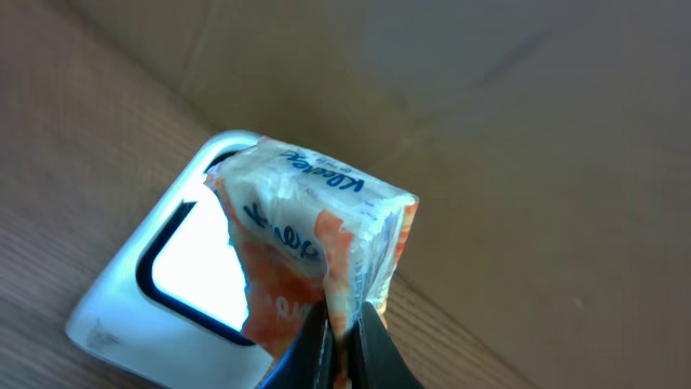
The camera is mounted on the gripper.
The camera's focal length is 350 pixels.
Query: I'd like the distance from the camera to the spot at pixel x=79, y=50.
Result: 25.1 centimetres
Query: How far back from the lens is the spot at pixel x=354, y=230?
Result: 8.4 centimetres
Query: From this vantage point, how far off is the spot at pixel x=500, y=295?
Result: 31.4 centimetres
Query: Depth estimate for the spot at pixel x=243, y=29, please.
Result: 21.9 centimetres
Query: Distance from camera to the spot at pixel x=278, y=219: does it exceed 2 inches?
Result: yes
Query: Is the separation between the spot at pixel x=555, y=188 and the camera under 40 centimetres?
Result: yes
